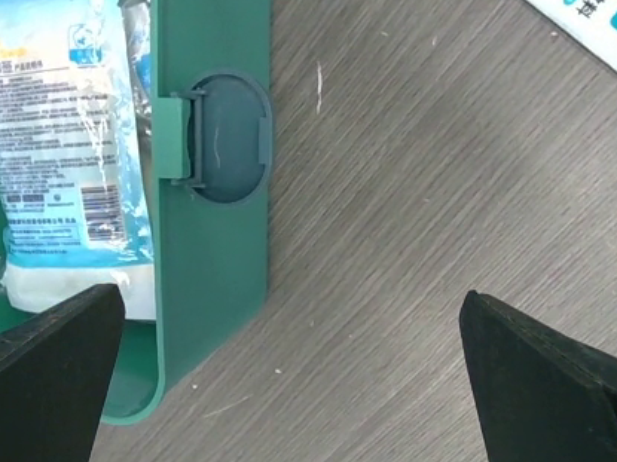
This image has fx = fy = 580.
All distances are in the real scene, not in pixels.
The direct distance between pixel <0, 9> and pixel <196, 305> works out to 167 millimeters.
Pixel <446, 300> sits 301 millimeters from the camera.
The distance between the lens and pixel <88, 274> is 283 millimeters.
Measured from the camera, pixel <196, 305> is 233 millimeters away.
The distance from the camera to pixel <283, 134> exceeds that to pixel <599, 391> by 228 millimeters.
